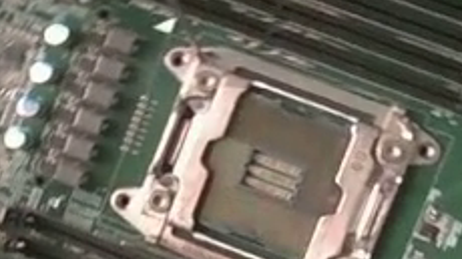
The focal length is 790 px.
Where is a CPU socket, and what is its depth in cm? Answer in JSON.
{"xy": [270, 185], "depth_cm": 28.6}
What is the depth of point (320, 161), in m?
0.283
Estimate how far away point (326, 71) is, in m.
0.285
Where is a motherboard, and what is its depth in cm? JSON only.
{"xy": [211, 165], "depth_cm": 28.8}
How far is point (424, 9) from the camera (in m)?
0.279
